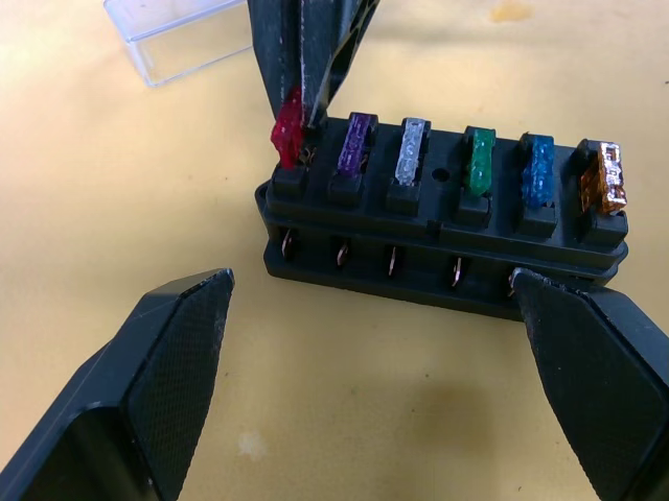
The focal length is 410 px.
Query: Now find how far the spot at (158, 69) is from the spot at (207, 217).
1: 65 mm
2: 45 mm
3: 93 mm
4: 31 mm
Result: 3: 93 mm
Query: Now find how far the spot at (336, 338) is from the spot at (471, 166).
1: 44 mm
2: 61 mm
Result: 2: 61 mm
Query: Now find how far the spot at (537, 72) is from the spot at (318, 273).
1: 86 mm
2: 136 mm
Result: 2: 136 mm
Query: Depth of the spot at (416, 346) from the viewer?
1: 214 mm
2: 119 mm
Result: 2: 119 mm
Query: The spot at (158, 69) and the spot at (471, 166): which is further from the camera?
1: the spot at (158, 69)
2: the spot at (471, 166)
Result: 1: the spot at (158, 69)
